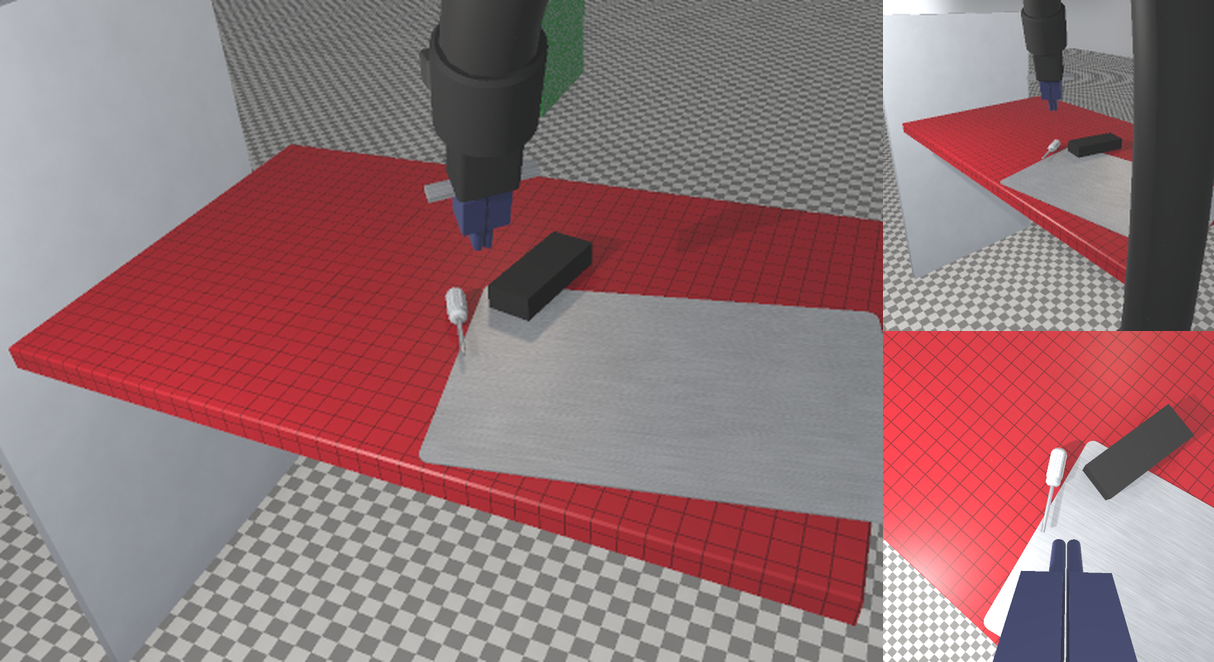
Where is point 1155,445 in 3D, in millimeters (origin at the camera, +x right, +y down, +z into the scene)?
(119, -57, 221)

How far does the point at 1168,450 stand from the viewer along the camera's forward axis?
0.22 metres

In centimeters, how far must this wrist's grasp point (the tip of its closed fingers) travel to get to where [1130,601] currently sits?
16.6

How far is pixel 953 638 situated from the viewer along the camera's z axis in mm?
827

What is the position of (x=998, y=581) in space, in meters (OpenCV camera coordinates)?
(-0.057, 0.098, 0.242)

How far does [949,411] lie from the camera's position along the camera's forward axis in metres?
0.26

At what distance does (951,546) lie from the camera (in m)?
0.25

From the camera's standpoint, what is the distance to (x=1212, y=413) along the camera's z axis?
0.25m

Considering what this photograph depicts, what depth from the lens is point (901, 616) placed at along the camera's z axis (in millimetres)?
843

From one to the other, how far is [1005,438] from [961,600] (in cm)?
19.8

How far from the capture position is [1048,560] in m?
0.24

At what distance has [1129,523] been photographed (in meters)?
0.24

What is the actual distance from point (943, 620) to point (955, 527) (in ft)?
2.63

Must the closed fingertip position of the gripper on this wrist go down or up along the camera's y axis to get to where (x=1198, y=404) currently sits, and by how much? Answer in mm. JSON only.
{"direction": "up", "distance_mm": 151}

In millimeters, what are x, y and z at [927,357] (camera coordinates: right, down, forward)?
(-154, -178, 270)

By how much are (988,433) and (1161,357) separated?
0.24 meters

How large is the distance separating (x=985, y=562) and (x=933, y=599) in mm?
787

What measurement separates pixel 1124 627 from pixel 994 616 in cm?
21.7

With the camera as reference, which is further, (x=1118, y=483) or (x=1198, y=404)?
(x=1198, y=404)

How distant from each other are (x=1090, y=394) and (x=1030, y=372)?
0.08 m

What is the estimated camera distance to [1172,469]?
24.5 centimetres

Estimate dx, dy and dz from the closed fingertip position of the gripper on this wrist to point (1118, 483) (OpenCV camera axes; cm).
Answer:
(6.6, -4.8, 10.0)
